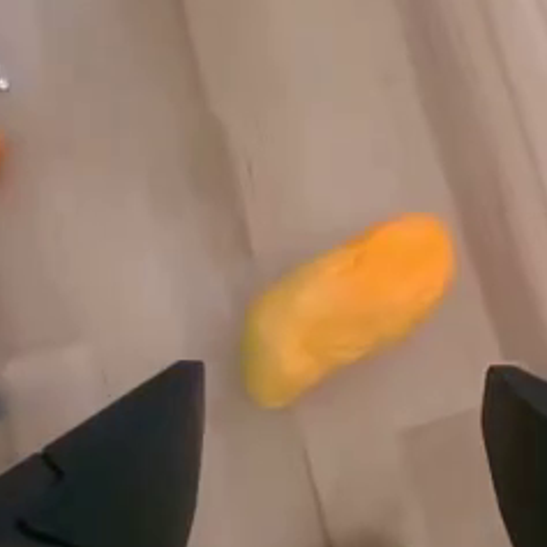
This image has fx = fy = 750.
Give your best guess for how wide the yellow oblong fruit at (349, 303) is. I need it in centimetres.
4.9 centimetres

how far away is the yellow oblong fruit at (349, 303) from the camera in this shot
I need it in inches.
13.4 inches

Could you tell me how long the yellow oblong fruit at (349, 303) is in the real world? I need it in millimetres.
112 millimetres

